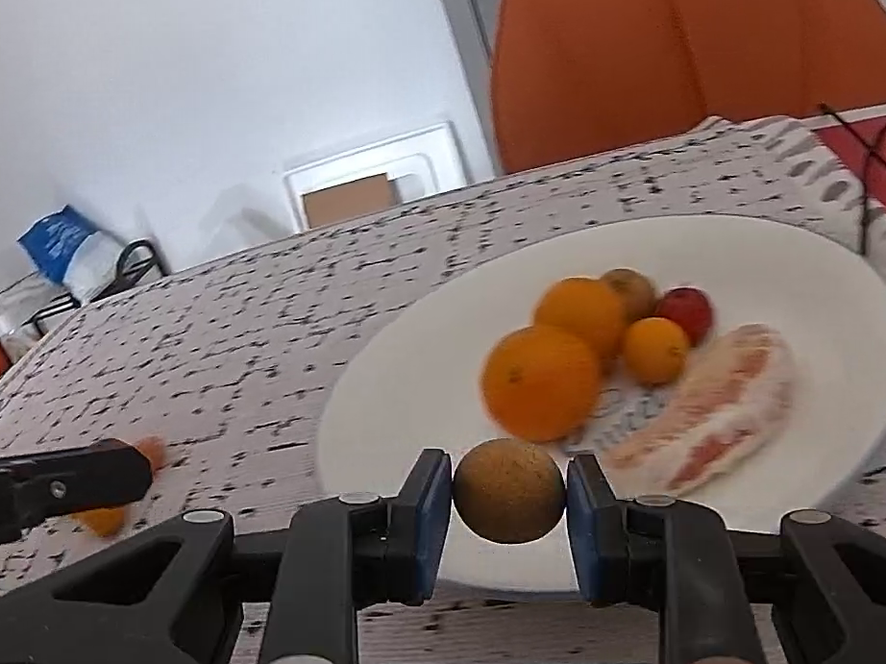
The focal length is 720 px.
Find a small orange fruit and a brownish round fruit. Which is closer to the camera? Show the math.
Small orange fruit: pixel (543, 371), depth ≈ 23.9 cm
Brownish round fruit: pixel (505, 487), depth ≈ 11.7 cm
Compare the depths: 11.7 < 23.9
Closer: brownish round fruit
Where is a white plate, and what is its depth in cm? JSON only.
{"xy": [405, 397], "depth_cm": 27.6}
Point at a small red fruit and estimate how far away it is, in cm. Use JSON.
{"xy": [687, 306], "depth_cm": 27.5}
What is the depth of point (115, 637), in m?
0.056
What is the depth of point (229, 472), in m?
0.302
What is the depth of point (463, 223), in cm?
48.3
